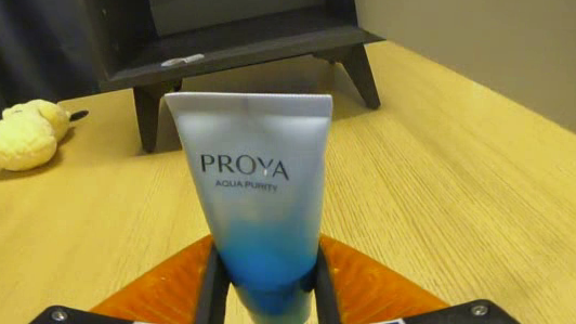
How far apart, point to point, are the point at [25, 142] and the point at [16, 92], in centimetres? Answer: 55 centimetres
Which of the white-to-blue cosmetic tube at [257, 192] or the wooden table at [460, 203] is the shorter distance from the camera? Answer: the white-to-blue cosmetic tube
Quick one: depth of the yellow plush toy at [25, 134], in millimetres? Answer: 431 millimetres
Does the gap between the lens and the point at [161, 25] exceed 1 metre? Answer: no
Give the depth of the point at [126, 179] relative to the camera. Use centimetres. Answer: 43 centimetres
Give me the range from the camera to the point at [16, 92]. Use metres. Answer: 0.78 metres
